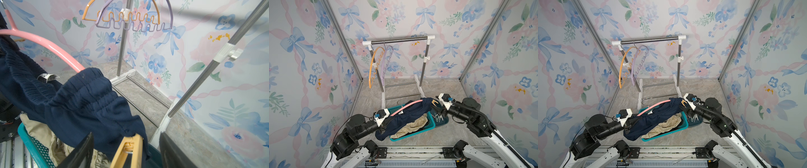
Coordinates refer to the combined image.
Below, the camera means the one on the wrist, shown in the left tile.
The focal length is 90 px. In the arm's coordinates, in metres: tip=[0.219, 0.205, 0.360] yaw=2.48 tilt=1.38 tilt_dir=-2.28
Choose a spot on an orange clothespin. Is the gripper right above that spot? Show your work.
Orange clothespin: pixel (129, 149)
Spot straight below the gripper: (126, 144)
Error right in the picture ~ 0.005 m
Error up in the picture ~ -0.004 m
Picture right, in the arm's axes = (cos(yaw), sin(yaw)) = (cos(2.48), sin(2.48)) = (-0.789, 0.614)
Picture up, in the arm's axes = (-sin(yaw), cos(yaw)) = (-0.614, -0.789)
Move = error right * picture right + error up * picture up = 0.005 * (-0.789, 0.614) + (-0.004) * (-0.614, -0.789) = (-0.001, 0.006) m
New position = tip + move = (0.219, 0.205) + (-0.001, 0.006) = (0.218, 0.211) m
Distance to move = sqrt((-0.001)**2 + 0.006**2) = 0.006 m
Lined up (within 0.02 m)? 0.006 < 0.02, so yes
